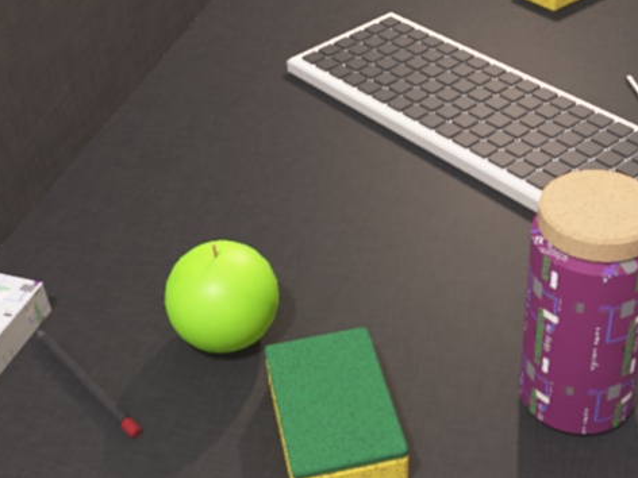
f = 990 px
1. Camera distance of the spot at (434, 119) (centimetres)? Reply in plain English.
Maybe 80.4 centimetres.
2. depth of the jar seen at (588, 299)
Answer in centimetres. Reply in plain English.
Depth: 50.0 centimetres.
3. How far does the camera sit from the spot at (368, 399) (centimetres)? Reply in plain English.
56.3 centimetres or so.
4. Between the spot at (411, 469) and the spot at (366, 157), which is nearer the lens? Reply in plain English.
The spot at (411, 469) is closest.
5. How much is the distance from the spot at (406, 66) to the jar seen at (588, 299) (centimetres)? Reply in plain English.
Estimated: 41.9 centimetres.
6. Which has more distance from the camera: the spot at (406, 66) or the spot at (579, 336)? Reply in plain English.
The spot at (406, 66), it's more distant.
